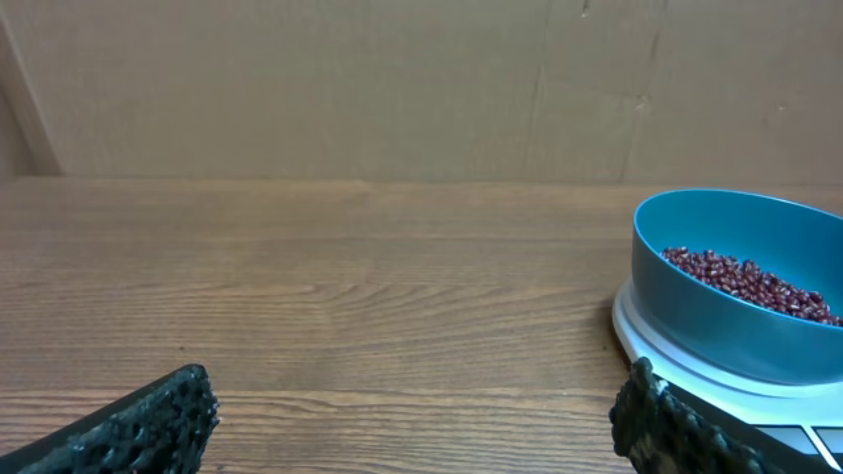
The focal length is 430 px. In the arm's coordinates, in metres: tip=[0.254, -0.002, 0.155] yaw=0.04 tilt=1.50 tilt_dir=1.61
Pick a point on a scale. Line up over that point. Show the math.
Scale: at (794, 412)
Where the gripper would land: below the image
Gap right in the image ≈ 0.230 m
Gap up in the image ≈ 0.105 m
Image right, in the arm's axes = (cos(yaw), sin(yaw)) = (cos(0.04), sin(0.04)) = (0.999, 0.040)
Image up, in the arm's axes = (-sin(yaw), cos(yaw)) = (-0.040, 0.999)
Move = gap right × image right + gap up × image up = 0.230 × (0.999, 0.040) + 0.105 × (-0.040, 0.999) = (0.226, 0.114) m
Goal = tip + move = (0.254, -0.002) + (0.226, 0.114) = (0.480, 0.112) m
Length of the move = √(0.226² + 0.114²) = 0.253 m
Lined up already (within 0.02 m)? 0.253 ≥ 0.02, so no
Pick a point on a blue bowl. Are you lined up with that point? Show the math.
Blue bowl: at (777, 348)
Where the gripper would land: below the image
Gap right in the image ≈ 0.196 m
Gap up in the image ≈ 0.104 m
Image right, in the arm's axes = (cos(yaw), sin(yaw)) = (cos(0.04), sin(0.04)) = (0.999, 0.040)
Image up, in the arm's axes = (-sin(yaw), cos(yaw)) = (-0.040, 0.999)
Move = gap right × image right + gap up × image up = 0.196 × (0.999, 0.040) + 0.104 × (-0.040, 0.999) = (0.192, 0.112) m
Goal = tip + move = (0.254, -0.002) + (0.192, 0.112) = (0.446, 0.110) m
Length of the move = √(0.192² + 0.112²) = 0.222 m
Lined up (within 0.02 m)? 0.222 ≥ 0.02, so no
